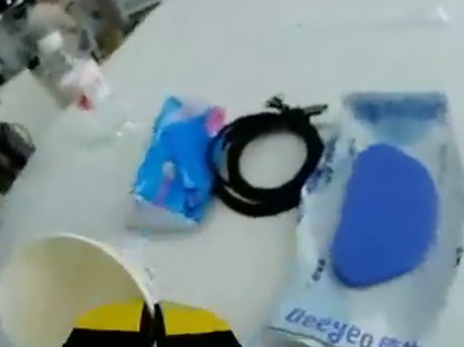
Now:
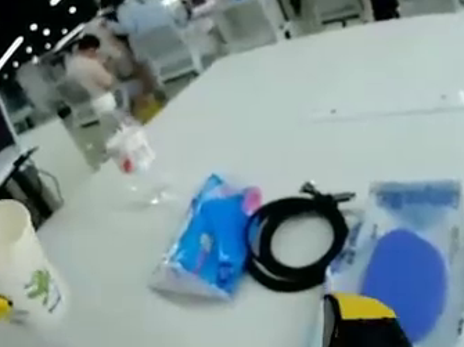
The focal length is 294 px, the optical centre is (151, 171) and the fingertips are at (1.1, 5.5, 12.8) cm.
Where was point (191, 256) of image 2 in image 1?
[154, 187]
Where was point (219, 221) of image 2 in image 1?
[182, 146]
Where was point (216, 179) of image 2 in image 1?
[175, 101]
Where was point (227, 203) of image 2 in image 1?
[189, 127]
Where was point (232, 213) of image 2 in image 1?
[194, 136]
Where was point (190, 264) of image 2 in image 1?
[153, 195]
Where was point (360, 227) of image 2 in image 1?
[337, 142]
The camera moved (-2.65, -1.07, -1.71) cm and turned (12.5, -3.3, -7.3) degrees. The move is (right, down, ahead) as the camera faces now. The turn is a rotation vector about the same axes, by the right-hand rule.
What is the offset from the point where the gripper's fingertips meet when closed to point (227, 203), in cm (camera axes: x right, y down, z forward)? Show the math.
In image 1: (189, 127)
Lens distortion: too large to triangulate
Depth: about 31.2 cm
Right of the camera: about 8.4 cm
Down from the camera: about 3.6 cm
Offset = (right, down, depth) - fingertips = (8.4, 3.6, 31.2) - (1.1, 5.5, 12.8) = (7.3, -1.9, 18.4) cm
Between the fingers? no
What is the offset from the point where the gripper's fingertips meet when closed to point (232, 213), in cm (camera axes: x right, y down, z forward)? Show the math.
In image 1: (194, 136)
Lens distortion: too large to triangulate
Depth: about 29.7 cm
Right of the camera: about 8.4 cm
Down from the camera: about 4.4 cm
Offset = (right, down, depth) - fingertips = (8.4, 4.4, 29.7) - (1.1, 5.5, 12.8) = (7.3, -1.1, 16.9) cm
Between the fingers? no
